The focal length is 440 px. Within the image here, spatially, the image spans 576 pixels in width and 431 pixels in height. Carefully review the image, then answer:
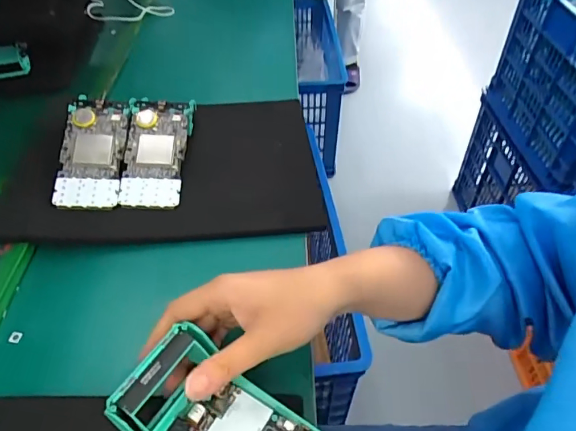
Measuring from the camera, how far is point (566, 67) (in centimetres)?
95.2

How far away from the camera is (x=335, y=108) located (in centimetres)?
142.6

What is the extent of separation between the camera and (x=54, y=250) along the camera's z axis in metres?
0.443

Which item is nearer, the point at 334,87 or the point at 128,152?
the point at 128,152

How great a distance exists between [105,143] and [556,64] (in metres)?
0.965

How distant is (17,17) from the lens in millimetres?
590

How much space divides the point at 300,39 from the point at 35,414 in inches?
68.41

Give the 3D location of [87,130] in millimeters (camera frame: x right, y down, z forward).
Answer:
(-231, -98, 502)

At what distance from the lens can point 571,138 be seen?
93.6 cm

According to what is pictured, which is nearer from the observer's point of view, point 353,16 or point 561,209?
point 561,209

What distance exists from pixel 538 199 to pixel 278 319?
252 millimetres

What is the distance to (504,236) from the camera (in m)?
0.375

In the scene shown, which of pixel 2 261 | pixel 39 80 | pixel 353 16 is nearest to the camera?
pixel 2 261

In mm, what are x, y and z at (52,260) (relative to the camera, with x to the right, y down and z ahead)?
(-237, 45, 441)

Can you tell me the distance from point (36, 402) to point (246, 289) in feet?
0.623

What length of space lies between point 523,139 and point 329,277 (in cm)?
100.6

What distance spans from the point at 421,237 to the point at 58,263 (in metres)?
0.349

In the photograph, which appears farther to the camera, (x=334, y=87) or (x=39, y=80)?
(x=334, y=87)

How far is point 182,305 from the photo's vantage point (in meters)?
0.331

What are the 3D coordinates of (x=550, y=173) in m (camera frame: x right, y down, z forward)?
(0.595, -0.096, 1.025)

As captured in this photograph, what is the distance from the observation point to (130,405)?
10.97 inches

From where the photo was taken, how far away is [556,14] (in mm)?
986

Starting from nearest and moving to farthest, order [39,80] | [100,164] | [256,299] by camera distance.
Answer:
[256,299], [100,164], [39,80]
